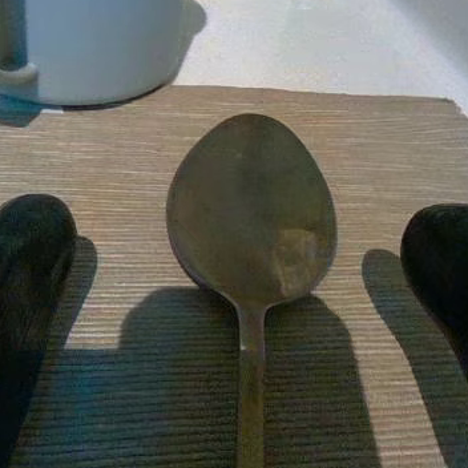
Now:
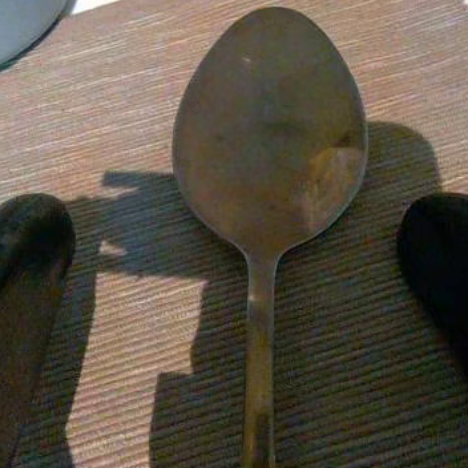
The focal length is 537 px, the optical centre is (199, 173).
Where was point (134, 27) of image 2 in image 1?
[227, 108]
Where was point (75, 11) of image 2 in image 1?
[176, 83]
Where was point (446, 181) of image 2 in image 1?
out of view
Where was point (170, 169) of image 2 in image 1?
moved
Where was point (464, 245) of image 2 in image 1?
on the gripper
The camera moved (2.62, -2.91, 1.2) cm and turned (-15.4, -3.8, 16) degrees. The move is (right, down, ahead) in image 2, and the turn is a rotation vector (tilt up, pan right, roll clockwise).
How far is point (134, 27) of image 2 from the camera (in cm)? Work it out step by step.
In image 1: (227, 108)
Lens distortion: small
With the camera's turn undone = (227, 108) rotated by (15.4, 3.8, -16) degrees = (224, -57)
Disparity in x = 224 − 134 = 90 px
Pixels from centre = 224 − 199 = 25 px
Depth = (focal length × move right − pixels from centre × move ahead) / disparity = (537 × 2.62 − 25 × 1.2) / 90 = (1406.94 − 30) / 90 = 1376.94 / 90 = 15.3 cm
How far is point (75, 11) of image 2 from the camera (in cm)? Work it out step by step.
In image 1: (176, 83)
Lens distortion: small
With the camera's turn undone = (176, 83) rotated by (15.4, 3.8, -16) degrees = (164, -68)
Disparity in x = 164 − 75 = 89 px
Pixels from centre = 164 − 199 = -35 px
Depth = (focal length × move right − pixels from centre × move ahead) / disparity = (537 × 2.62 − (-35) × 1.2) / 89 = (1406.94 − (-42)) / 89 = 1448.94 / 89 = 16.3 cm
